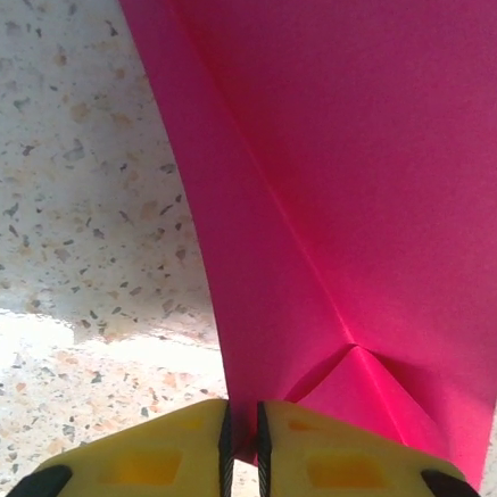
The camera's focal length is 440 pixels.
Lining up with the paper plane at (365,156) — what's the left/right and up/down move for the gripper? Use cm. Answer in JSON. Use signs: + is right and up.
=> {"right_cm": 2.9, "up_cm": 4.6}
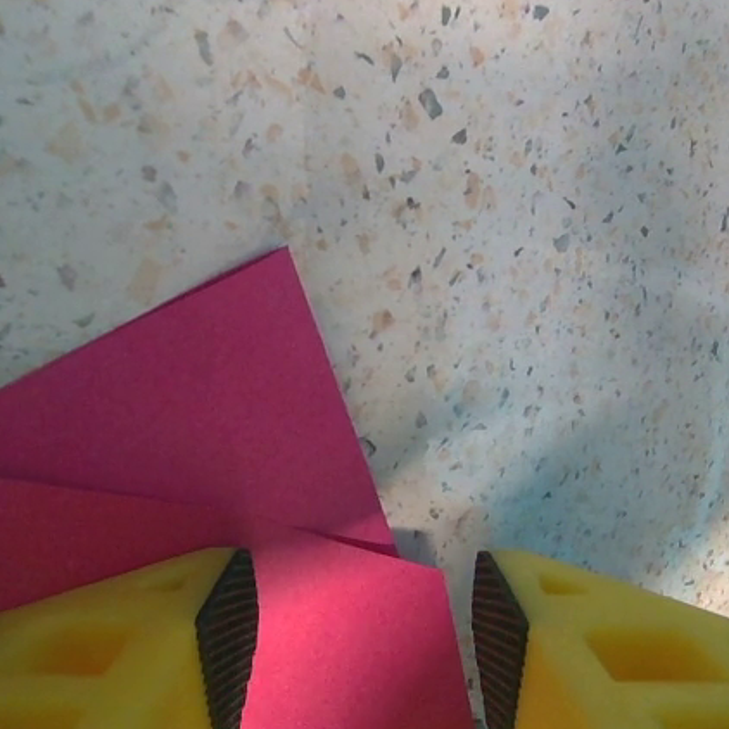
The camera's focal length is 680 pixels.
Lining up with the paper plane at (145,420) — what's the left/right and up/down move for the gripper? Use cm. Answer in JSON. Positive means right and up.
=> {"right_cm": -2.6, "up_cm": 2.7}
